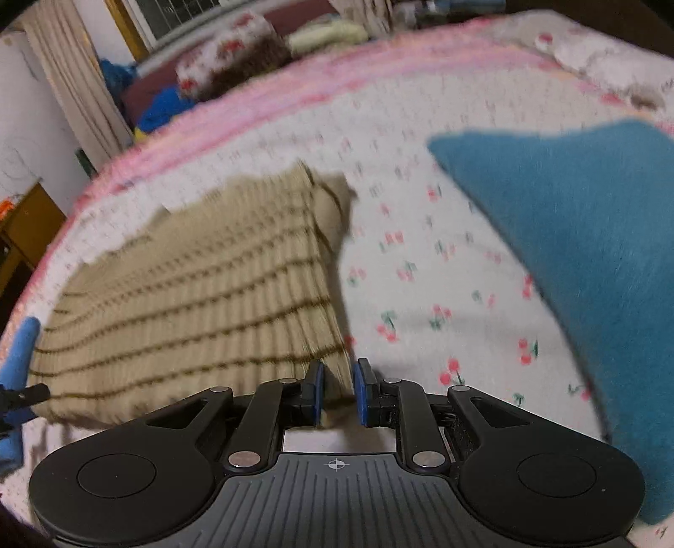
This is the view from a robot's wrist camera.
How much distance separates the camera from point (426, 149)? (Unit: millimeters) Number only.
287
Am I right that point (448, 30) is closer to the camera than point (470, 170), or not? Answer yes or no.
No.
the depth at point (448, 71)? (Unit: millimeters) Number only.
454
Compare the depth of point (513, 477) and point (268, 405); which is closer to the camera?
point (513, 477)
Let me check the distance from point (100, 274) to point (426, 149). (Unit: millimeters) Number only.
415
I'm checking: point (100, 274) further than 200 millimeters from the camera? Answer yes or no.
Yes.
